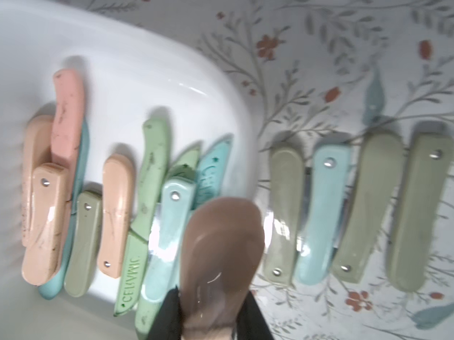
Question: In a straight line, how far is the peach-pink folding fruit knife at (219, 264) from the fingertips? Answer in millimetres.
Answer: The gap is 32 mm.

